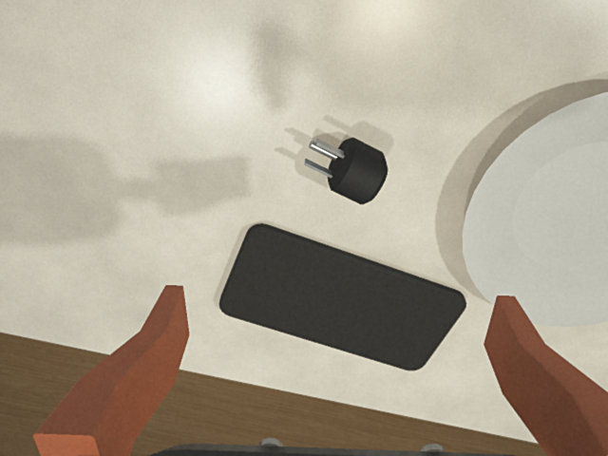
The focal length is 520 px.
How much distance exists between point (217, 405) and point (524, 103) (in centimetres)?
132.1

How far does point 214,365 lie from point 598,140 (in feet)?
0.947

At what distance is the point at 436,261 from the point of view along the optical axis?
0.332 metres

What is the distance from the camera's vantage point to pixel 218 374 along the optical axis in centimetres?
38.4

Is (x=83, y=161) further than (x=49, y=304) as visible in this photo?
No

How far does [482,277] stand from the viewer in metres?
0.316

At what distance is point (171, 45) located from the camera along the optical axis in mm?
264

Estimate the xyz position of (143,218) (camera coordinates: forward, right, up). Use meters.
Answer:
(0.316, -0.098, 0.006)

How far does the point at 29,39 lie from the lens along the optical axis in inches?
10.35

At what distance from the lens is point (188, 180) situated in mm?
303

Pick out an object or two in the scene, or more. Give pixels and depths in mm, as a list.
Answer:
- phone [338,298]: 337 mm
- plug [351,168]: 262 mm
- plate [546,219]: 311 mm

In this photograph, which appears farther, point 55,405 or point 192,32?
point 55,405

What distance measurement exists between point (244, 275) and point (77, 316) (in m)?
0.126

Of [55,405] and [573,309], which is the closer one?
[573,309]

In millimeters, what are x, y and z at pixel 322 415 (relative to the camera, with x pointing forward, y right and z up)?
(1444, 52, -524)

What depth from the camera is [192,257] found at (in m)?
0.331

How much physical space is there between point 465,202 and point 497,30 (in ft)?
0.321

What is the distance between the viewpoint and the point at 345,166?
263mm
